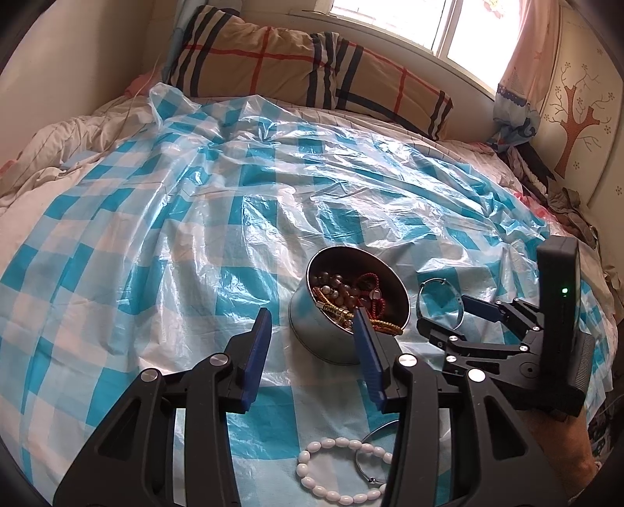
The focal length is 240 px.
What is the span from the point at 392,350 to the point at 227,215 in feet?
0.752

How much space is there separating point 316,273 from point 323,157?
0.358 m

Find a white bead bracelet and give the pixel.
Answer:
[339,471]

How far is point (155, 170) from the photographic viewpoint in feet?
0.965

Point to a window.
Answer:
(429, 19)

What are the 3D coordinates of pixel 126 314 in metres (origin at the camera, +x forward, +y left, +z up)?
(0.159, 0.160, -0.053)

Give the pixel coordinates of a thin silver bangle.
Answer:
[438,300]

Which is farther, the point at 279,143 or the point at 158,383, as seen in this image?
the point at 279,143

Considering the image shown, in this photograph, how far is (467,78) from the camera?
2.604 feet

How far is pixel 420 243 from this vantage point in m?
0.294

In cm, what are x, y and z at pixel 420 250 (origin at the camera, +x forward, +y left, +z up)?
(28.7, -14.2, 0.5)

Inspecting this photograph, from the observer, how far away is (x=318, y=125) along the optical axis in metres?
0.647

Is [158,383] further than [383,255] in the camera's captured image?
No

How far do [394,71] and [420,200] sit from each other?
0.743 m

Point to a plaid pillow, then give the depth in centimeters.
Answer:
(293,66), 64.5 centimeters

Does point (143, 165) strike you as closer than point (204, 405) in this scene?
No

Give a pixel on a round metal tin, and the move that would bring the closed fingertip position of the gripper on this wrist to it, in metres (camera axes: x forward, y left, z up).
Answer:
(332,339), offset (0.039, -0.016, -0.028)

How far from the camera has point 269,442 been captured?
121mm

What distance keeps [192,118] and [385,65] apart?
2.521 ft

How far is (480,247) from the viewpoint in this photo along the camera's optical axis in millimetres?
337

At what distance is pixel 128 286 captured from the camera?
0.175 metres

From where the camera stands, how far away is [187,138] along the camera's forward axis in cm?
40.4
